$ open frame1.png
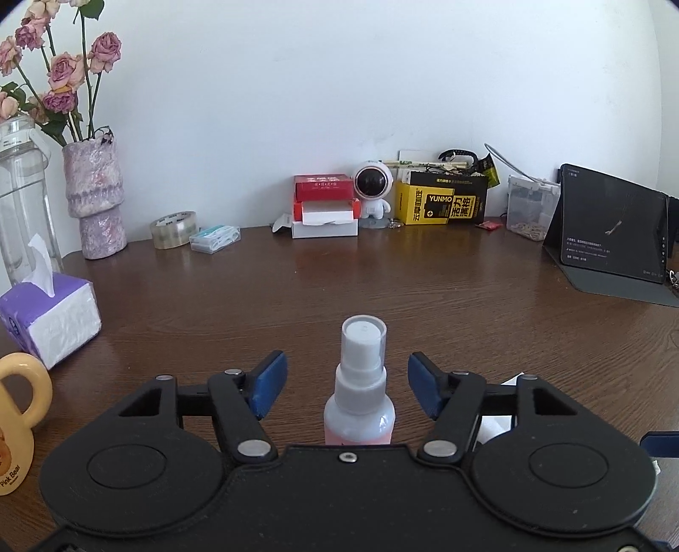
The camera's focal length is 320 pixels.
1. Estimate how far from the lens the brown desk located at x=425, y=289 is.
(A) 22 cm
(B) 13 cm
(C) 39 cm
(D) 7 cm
C
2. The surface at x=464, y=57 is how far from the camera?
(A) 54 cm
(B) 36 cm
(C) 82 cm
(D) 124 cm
A
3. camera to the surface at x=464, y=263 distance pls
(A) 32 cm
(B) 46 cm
B
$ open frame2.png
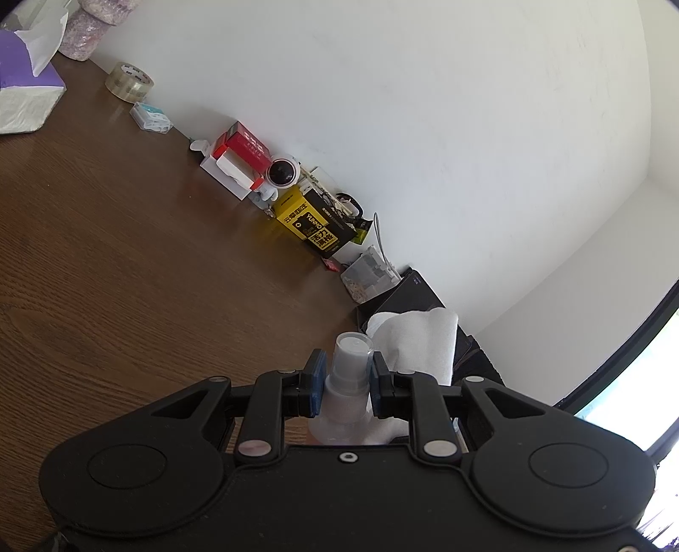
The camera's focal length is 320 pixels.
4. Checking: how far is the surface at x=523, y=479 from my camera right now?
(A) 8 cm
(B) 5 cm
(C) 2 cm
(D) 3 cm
B
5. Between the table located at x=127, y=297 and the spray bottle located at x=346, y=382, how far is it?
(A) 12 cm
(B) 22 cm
B
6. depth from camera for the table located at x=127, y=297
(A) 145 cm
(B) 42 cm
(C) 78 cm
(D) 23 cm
D
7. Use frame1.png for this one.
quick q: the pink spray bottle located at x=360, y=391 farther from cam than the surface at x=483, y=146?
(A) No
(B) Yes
A
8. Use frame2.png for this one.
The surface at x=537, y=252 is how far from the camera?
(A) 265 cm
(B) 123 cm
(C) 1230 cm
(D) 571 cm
B
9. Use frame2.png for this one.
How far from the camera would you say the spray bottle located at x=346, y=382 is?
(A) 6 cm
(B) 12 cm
B
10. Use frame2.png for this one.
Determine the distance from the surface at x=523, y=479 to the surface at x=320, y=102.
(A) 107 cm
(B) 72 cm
B
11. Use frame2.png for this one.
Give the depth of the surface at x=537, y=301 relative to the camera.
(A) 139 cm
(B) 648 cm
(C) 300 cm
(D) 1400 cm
A
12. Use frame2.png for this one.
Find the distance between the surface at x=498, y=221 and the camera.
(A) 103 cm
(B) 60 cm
A
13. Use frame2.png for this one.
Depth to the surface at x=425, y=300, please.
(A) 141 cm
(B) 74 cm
B
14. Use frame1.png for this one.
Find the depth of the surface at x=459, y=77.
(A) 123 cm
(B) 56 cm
B
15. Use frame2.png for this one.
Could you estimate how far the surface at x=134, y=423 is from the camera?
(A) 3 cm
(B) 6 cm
B
